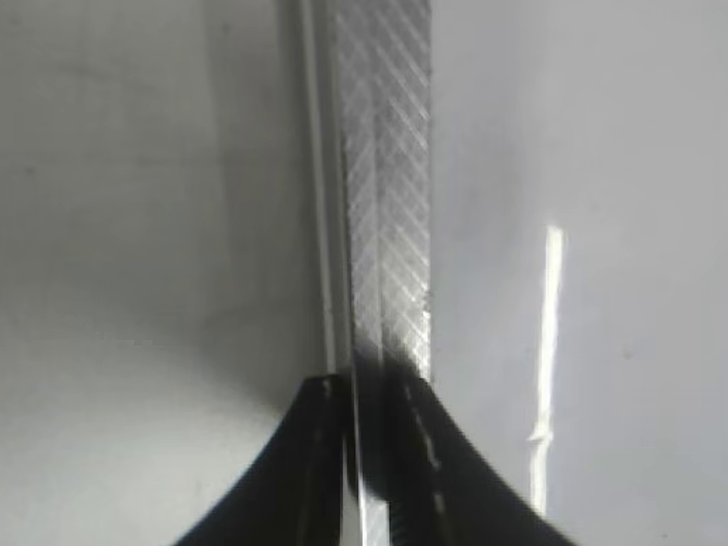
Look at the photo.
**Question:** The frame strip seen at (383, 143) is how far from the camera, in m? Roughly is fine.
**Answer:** 0.10 m

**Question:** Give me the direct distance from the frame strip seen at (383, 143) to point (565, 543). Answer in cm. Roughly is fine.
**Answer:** 6 cm

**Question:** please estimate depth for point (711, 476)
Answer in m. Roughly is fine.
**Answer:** 0.16 m

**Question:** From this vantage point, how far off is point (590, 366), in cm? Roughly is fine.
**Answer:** 14 cm

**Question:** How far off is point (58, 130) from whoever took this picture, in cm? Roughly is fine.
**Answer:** 9 cm

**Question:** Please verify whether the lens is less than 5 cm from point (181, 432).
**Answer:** No

